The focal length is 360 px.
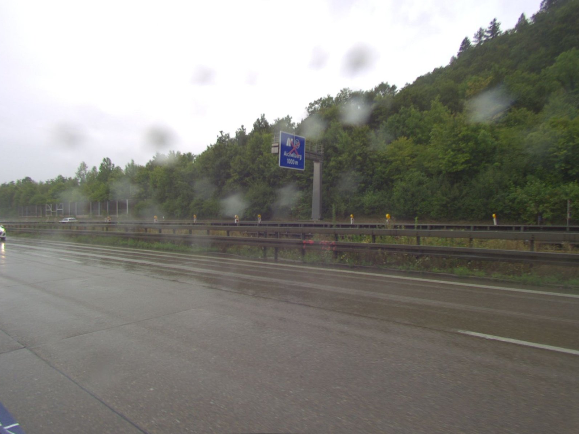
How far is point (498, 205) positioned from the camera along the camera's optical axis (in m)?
30.4

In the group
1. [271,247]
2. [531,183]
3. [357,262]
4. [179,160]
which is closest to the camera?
[357,262]

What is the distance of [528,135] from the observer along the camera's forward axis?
114 feet

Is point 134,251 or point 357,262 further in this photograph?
point 134,251

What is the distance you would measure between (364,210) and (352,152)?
7312 millimetres

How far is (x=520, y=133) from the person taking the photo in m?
36.9

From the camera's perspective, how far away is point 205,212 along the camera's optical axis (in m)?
53.5

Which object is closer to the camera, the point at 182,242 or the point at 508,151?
the point at 182,242

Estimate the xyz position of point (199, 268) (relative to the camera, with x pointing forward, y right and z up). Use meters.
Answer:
(10.01, -2.52, -1.40)

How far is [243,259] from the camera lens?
12538mm

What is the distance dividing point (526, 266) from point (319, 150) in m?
27.8

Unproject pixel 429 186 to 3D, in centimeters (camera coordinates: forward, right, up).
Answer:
(3588, 1347, 285)

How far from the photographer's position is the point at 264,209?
4593cm

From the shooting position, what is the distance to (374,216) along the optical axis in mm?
38069

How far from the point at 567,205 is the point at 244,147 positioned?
40.6 meters

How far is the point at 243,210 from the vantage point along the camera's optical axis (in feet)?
158

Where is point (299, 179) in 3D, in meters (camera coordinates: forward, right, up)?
(47.82, 1.31, 4.74)

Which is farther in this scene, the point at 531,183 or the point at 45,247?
the point at 531,183

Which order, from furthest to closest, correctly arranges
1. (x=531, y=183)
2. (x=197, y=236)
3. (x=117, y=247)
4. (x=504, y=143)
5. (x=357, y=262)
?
(x=504, y=143) > (x=531, y=183) > (x=117, y=247) > (x=197, y=236) > (x=357, y=262)

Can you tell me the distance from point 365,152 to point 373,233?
30432 millimetres

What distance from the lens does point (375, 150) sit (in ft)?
136

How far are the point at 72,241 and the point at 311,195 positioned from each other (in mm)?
25813

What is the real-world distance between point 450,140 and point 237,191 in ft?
89.8
